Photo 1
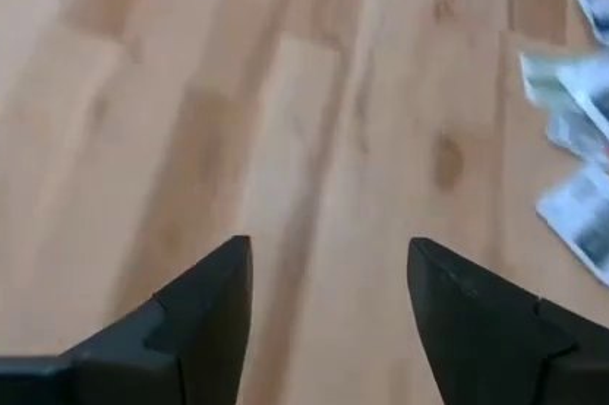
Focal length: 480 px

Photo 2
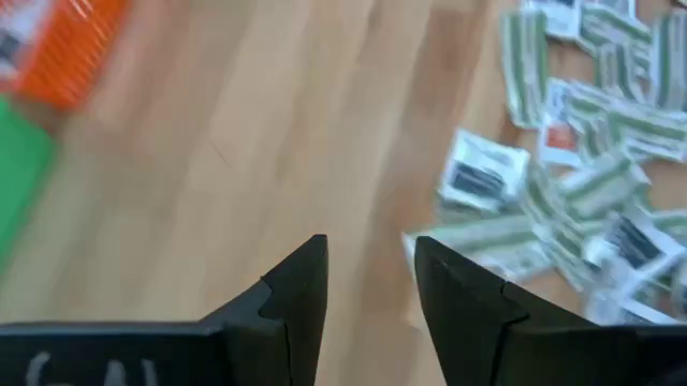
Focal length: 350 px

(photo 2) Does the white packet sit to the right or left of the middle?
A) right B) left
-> A
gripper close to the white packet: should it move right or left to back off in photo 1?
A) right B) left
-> B
